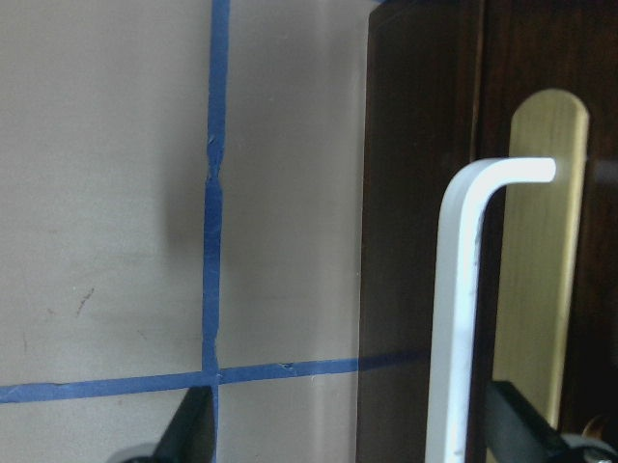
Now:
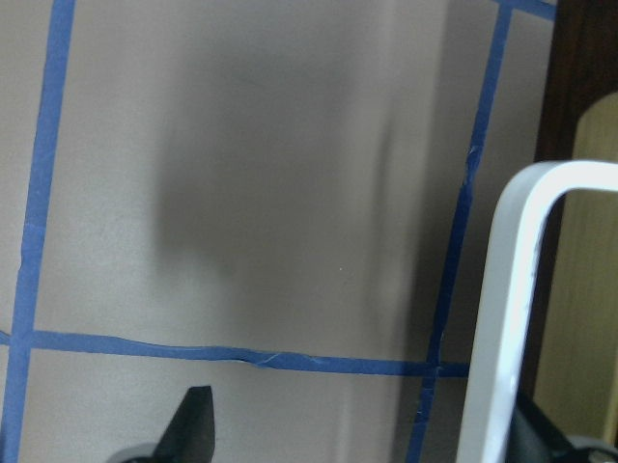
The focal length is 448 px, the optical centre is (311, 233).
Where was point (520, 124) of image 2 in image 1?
[266, 104]
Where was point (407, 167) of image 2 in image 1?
[134, 168]
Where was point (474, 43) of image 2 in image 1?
[189, 22]
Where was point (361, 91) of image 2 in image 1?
[57, 92]
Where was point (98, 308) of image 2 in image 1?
out of view
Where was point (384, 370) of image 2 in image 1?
[153, 387]
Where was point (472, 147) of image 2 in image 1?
[211, 136]
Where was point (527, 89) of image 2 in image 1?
[267, 64]
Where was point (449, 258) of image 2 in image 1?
[208, 258]
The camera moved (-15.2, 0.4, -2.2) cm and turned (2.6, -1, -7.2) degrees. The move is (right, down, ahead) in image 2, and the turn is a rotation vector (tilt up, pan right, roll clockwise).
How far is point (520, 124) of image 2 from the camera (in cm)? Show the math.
In image 1: (266, 104)
Lens distortion: small
Corrected for the turn = (266, 104) rotated by (-2.6, 1, 7.2) degrees = (289, 122)
Shift in x = 289 - 520 = -231 px
Pixels from centre = 289 - 311 = -22 px
Depth = (focal length · move right - pixels from centre · move ahead) / shift = (448 · (-15.2) - (-22) · (-2.2)) / (-231) = (-6809.6 - 48.4) / (-231) = -6858 / (-231) = 29.7 cm
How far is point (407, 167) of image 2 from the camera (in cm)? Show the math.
In image 1: (134, 168)
Lens distortion: small
Corrected for the turn = (134, 168) rotated by (-2.6, 1, 7.2) degrees = (152, 168)
Shift in x = 152 - 407 = -255 px
Pixels from centre = 152 - 311 = -159 px
Depth = (focal length · move right - pixels from centre · move ahead) / shift = (448 · (-15.2) - (-159) · (-2.2)) / (-255) = (-6809.6 - 349.8) / (-255) = -7159.4 / (-255) = 28.1 cm
